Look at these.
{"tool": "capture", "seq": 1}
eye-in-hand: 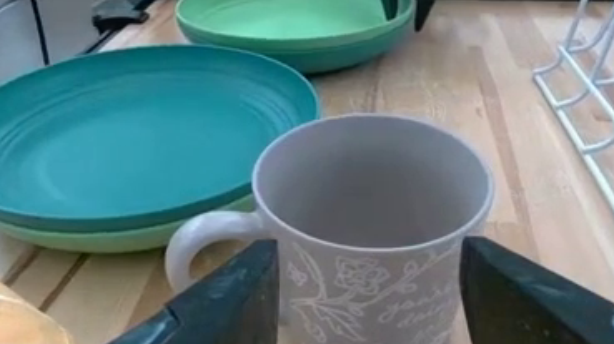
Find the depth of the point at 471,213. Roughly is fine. About 24 centimetres.
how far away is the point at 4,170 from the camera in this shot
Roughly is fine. About 39 centimetres.
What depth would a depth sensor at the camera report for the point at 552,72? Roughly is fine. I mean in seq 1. About 53 centimetres.
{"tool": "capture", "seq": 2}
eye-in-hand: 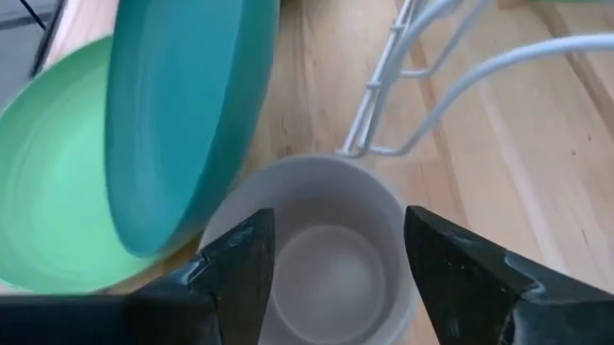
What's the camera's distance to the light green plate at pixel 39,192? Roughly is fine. About 31 centimetres.
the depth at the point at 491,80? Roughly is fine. About 29 centimetres.
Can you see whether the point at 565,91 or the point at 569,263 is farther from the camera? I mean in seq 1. The point at 565,91.
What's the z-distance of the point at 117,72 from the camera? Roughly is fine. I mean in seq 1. About 49 centimetres.
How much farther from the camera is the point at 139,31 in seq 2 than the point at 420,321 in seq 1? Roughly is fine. 4 centimetres.
